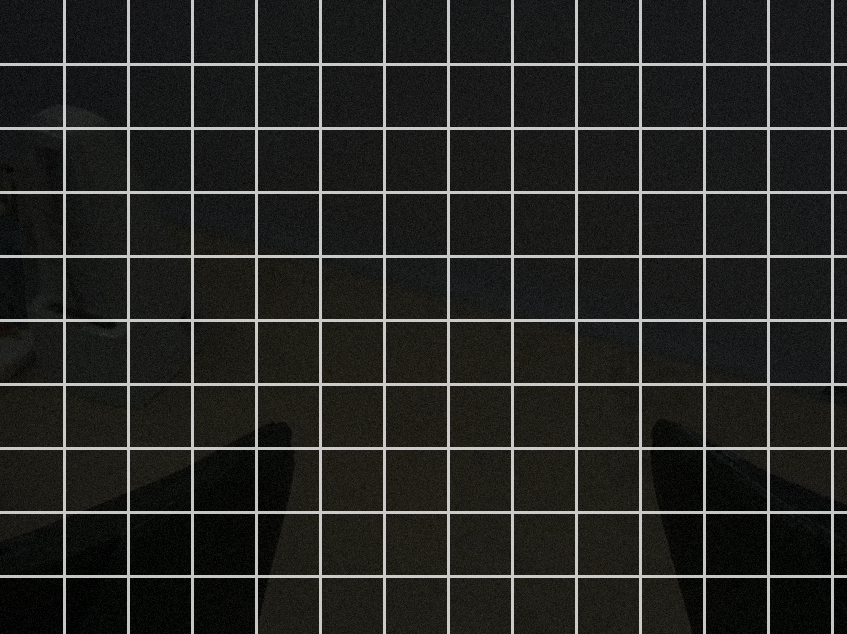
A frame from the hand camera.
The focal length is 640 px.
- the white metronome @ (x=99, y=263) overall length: 21.0 centimeters
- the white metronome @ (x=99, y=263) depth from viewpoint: 42.6 centimeters
